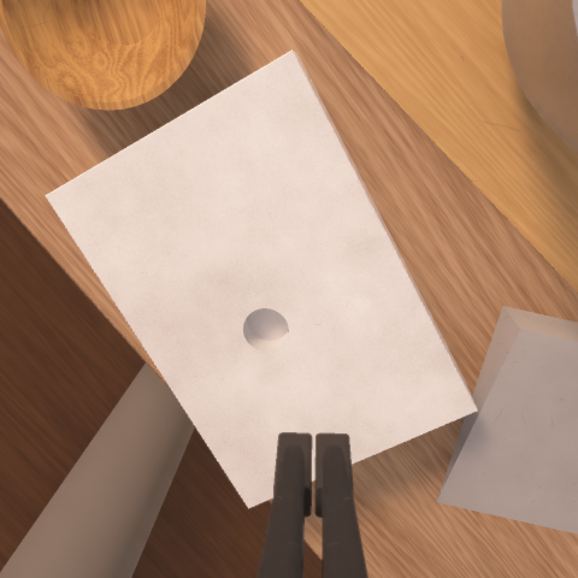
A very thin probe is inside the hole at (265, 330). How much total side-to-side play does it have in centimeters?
2.1 cm
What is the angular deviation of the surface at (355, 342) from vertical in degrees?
90 deg
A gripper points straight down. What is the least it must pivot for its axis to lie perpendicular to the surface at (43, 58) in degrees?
52 deg
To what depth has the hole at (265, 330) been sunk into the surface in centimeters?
1.3 cm
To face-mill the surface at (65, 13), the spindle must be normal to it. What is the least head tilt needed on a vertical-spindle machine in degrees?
49 deg
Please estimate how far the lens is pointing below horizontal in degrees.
72 deg
